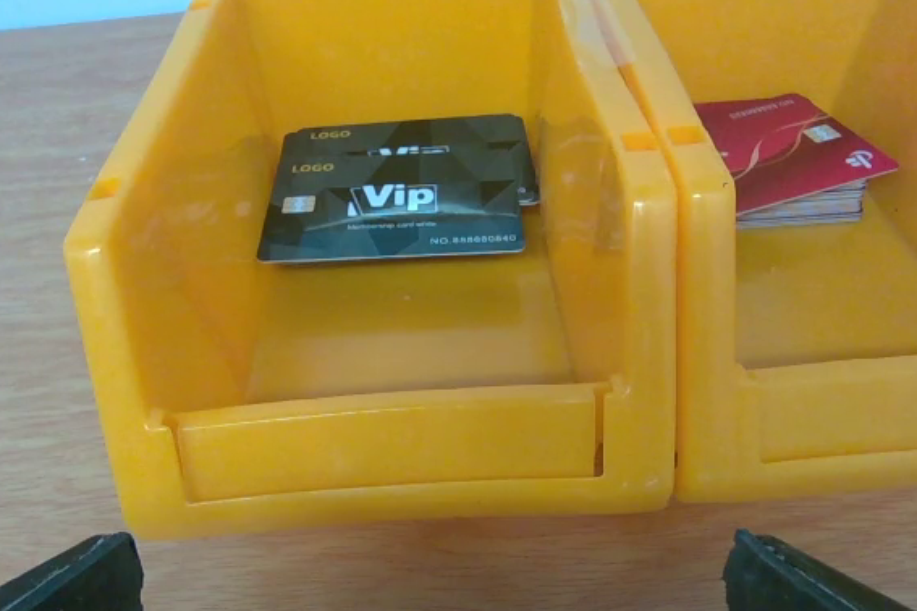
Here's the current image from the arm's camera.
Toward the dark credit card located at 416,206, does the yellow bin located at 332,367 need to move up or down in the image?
Up
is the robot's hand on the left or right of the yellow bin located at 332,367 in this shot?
Right
